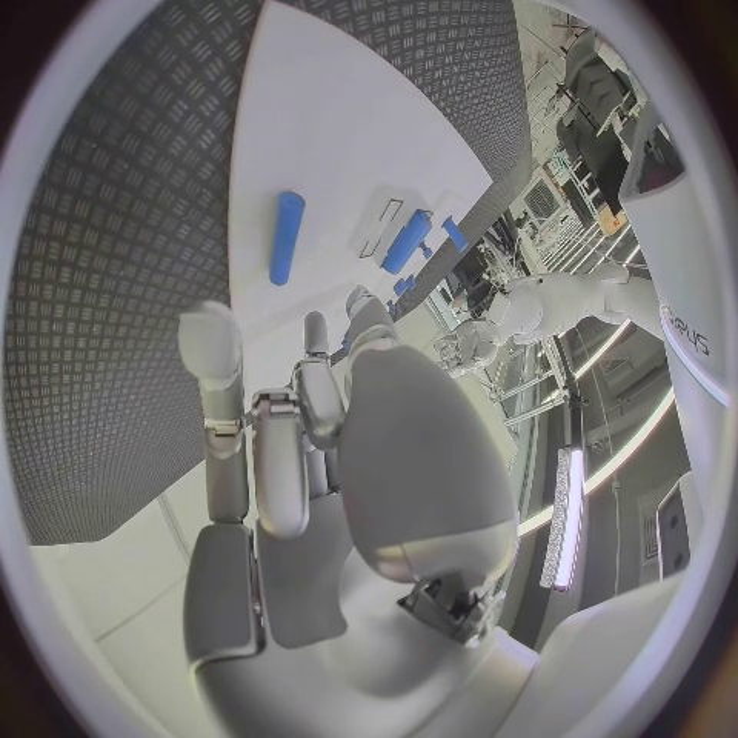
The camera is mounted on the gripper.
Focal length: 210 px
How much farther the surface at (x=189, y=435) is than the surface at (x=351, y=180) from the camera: 0.11 meters.
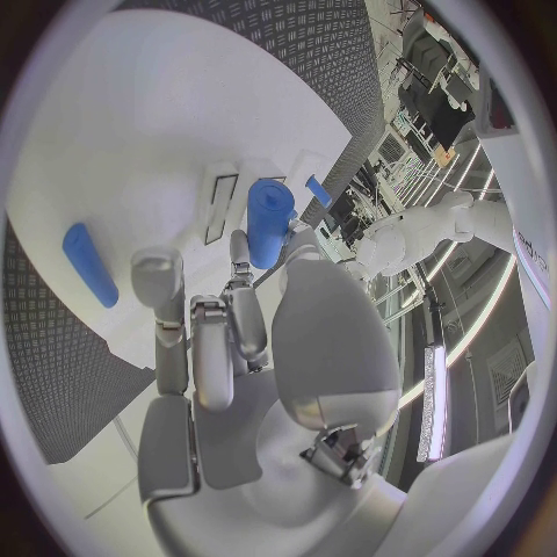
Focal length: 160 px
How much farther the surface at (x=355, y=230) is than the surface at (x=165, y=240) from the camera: 1.56 meters.
